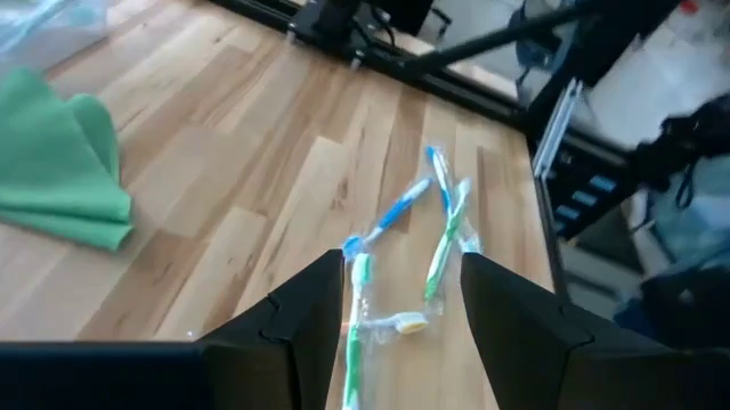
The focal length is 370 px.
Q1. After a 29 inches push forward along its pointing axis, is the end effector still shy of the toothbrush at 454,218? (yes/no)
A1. No.

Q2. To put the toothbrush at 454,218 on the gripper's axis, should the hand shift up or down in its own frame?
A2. down

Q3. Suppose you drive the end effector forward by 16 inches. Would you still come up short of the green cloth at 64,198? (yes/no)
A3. No.

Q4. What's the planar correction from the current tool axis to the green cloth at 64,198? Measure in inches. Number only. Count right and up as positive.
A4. [-9.9, -1.4]

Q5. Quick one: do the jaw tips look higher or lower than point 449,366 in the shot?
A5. Higher.

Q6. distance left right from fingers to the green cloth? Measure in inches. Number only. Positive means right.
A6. -9.9

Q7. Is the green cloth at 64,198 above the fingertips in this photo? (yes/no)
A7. Yes.

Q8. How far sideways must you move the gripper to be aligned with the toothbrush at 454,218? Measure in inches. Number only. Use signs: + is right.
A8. +3.6

